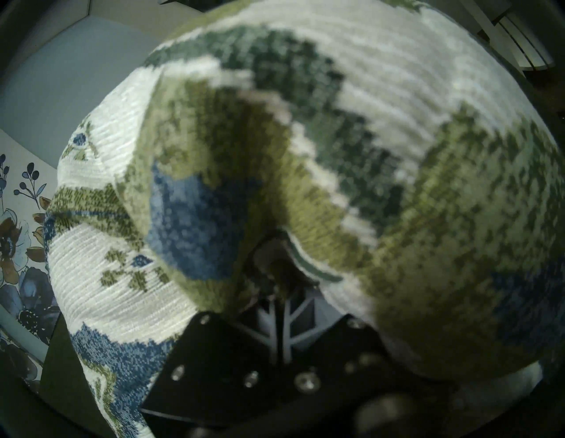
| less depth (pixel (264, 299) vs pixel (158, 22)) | pixel (264, 299) |
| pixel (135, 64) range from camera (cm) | 111.1 |
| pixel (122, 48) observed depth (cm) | 109.6 |
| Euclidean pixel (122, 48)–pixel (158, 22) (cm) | 31.7 |
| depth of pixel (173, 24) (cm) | 116.5 |
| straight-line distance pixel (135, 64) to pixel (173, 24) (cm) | 39.6 |
